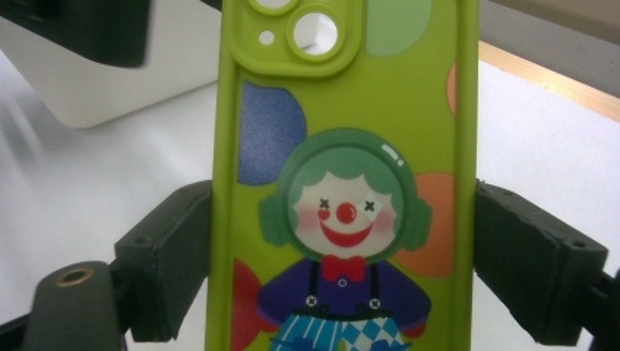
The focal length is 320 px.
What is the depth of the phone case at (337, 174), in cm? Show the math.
True size ≈ 6.6 cm
Edges: (214, 172), (475, 178)
Size in pixels = sqrt((475 - 214)^2 + (178 - 172)^2) = 261 px
Depth = focal length * true size / size in pixels = 320 * 6.6 / 261 = 8.1 cm
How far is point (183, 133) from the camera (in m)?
0.260
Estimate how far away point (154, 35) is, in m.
0.238
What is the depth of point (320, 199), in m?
0.080
